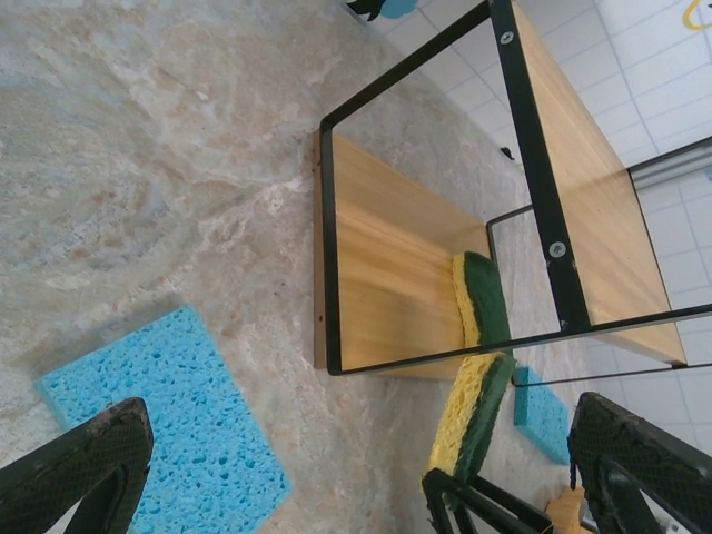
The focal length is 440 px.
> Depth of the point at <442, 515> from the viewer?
Its depth is about 11.1 inches.
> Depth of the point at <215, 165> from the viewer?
Its depth is about 11.2 inches.
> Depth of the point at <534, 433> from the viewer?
Its depth is about 19.7 inches.
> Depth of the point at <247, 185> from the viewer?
Its depth is about 11.8 inches.
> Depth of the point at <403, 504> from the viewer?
Its depth is about 12.9 inches.
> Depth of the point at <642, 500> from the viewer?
Its depth is about 3.2 inches.
